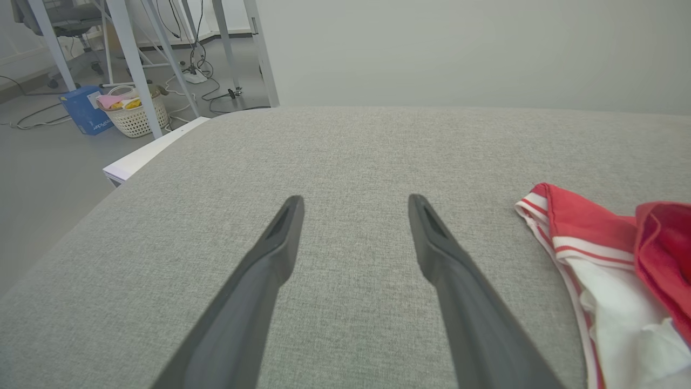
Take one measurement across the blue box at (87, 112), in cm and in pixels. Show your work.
Actual size ≈ 22.6 cm
Edges: (77, 88), (97, 134)
Apparent size = √((97 − 77)² + (134 − 88)²) = 50 px
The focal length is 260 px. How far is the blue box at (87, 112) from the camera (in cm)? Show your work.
Depth = focal length × actual size ÷ apparent size = 260 × 22.6 ÷ 50 = 117.5 cm
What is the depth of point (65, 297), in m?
0.191
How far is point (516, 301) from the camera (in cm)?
16.2
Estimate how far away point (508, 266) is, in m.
0.178
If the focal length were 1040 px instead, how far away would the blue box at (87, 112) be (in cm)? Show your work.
Depth = focal length × actual size ÷ apparent size = 1040 × 22.6 ÷ 50 = 470.1 cm
